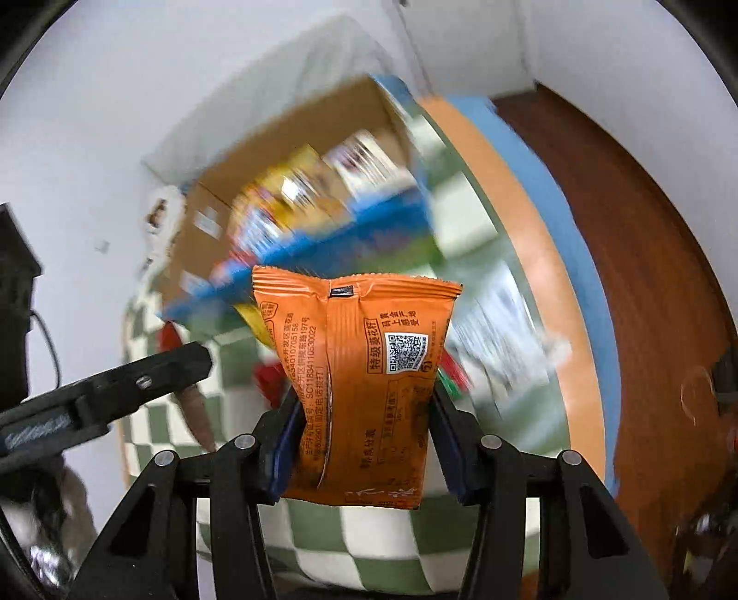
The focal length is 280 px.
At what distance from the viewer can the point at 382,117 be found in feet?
1.062

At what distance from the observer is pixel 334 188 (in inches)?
12.43

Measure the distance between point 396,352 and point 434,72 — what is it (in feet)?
6.121

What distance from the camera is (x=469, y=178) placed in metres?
0.261

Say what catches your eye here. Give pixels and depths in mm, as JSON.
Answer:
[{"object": "orange packet", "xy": [365, 383], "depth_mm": 106}]

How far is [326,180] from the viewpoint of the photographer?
31.8 centimetres

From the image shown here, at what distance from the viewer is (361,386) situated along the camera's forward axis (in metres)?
0.106

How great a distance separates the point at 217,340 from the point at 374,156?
0.324 metres

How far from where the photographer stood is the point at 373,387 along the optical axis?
107 mm

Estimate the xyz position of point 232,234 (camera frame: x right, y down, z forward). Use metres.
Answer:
(-0.229, -0.134, 0.435)

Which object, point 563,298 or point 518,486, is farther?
point 563,298

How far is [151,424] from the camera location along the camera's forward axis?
380 millimetres

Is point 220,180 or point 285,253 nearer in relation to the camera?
point 285,253

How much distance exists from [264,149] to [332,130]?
103 mm

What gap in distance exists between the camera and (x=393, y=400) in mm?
108

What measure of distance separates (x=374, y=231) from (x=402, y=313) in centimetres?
11.3

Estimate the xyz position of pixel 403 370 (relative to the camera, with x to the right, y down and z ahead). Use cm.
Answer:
(1.4, 2.2, 10.9)

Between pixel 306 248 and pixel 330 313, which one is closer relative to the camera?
pixel 330 313
